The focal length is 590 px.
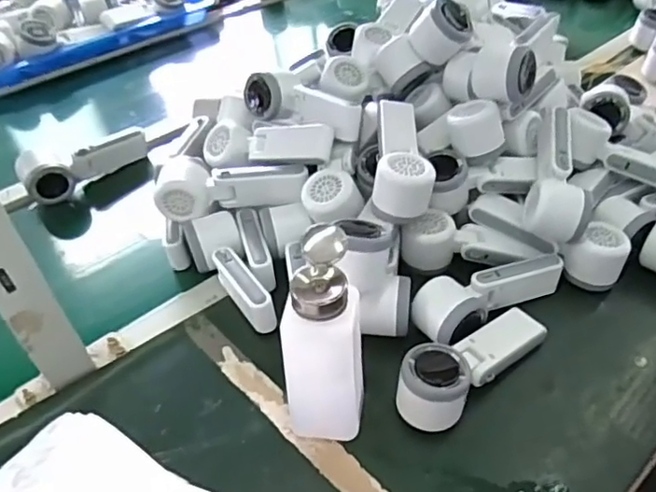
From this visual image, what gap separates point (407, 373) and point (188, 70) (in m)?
1.08

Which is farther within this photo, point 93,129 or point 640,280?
point 93,129

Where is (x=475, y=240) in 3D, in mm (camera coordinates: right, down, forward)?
(160, -5, 626)

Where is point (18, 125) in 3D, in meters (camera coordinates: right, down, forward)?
(-0.547, -0.211, 1.099)

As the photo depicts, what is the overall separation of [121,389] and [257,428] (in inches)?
5.25

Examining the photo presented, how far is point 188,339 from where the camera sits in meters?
0.59

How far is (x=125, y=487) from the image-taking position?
1.395 ft

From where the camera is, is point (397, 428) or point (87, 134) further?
point (87, 134)

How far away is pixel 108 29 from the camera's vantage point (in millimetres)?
1116

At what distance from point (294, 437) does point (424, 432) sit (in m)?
0.11

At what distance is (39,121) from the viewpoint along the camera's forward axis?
1117 mm

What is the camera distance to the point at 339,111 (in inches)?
25.86

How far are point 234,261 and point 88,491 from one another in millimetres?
259

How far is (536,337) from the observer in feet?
1.79

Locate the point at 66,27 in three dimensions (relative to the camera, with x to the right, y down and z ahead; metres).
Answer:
(-0.466, -0.390, 1.114)

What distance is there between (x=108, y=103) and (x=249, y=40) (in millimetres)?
359

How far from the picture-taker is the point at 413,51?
69.2cm

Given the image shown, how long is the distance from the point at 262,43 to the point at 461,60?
30.82 inches

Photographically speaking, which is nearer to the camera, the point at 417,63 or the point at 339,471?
the point at 339,471

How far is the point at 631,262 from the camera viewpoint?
60.5 centimetres

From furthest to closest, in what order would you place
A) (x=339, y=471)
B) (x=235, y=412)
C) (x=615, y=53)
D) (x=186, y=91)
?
(x=186, y=91) → (x=615, y=53) → (x=235, y=412) → (x=339, y=471)

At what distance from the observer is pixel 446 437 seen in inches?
19.66

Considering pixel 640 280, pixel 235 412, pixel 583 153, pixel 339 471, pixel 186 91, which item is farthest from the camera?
pixel 186 91
